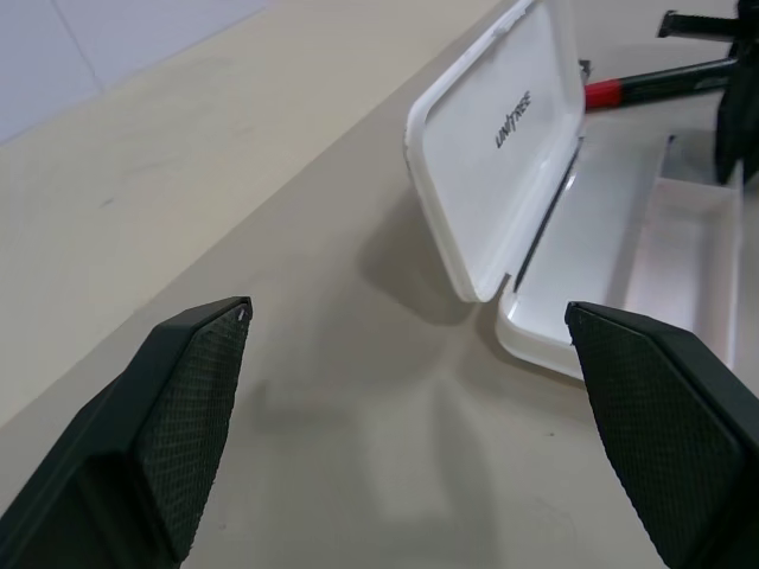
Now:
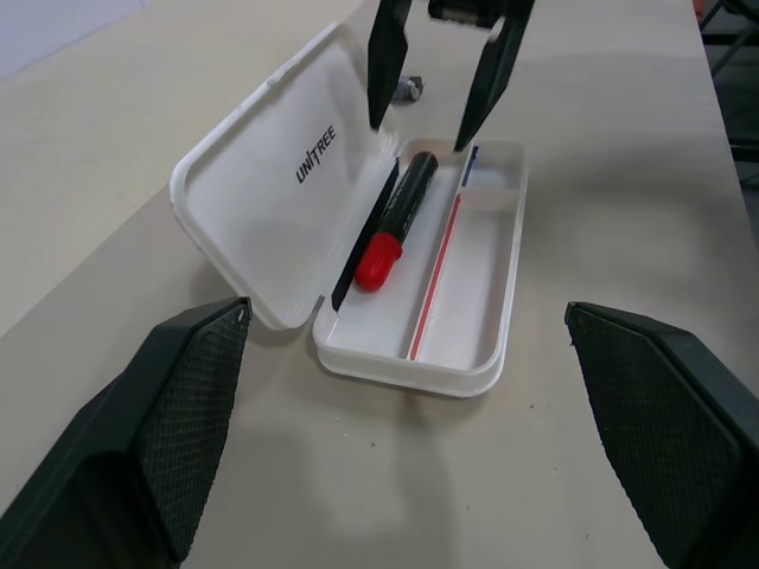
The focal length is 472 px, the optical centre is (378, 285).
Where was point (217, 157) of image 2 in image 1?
[442, 103]
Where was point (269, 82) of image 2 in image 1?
[496, 30]
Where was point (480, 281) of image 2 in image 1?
[687, 278]
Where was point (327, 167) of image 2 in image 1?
[520, 136]
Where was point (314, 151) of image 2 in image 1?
[512, 116]
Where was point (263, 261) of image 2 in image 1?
[464, 222]
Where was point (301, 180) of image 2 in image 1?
[499, 145]
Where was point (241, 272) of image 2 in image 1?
[447, 228]
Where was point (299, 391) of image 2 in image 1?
[482, 366]
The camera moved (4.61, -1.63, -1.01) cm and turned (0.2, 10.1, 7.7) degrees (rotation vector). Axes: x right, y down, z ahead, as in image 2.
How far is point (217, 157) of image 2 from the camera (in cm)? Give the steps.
Same point in image 1: (442, 103)
Lens distortion: small
Corrected for the turn = (442, 103) rotated by (-0.2, -10.1, -7.7) degrees = (334, 104)
Disparity in x = 334 - 217 = 117 px
Pixels from centre = 334 - 378 = -44 px
Depth = (focal length · move right - pixels from centre · move ahead) / disparity = (472 · 4.61 - (-44) · (-1.01)) / 117 = (2175.92 - 44.44) / 117 = 2131.48 / 117 = 18.2 cm
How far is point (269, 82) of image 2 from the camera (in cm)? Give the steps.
Same point in image 1: (496, 30)
Lens distortion: small
Corrected for the turn = (496, 30) rotated by (-0.2, -10.1, -7.7) degrees = (377, 30)
Disparity in x = 377 - 269 = 108 px
Pixels from centre = 377 - 378 = -1 px
Depth = (focal length · move right - pixels from centre · move ahead) / disparity = (472 · 4.61 - (-1) · (-1.01)) / 108 = (2175.92 - 1.01) / 108 = 2174.91 / 108 = 20.1 cm
